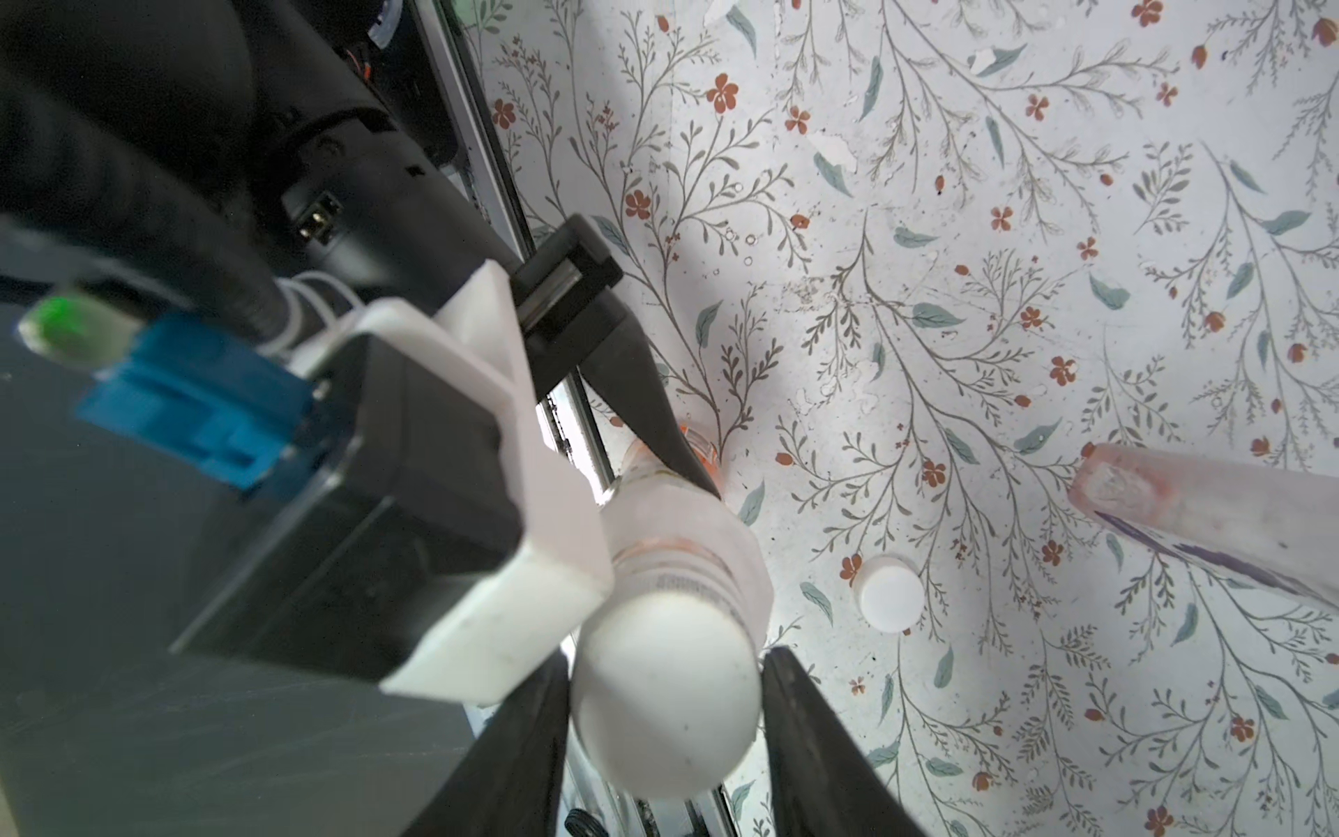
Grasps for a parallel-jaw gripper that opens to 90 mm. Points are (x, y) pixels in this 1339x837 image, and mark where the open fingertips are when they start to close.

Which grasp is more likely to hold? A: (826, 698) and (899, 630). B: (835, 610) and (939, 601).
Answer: B

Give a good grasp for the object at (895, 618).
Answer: [[853, 631], [923, 555]]

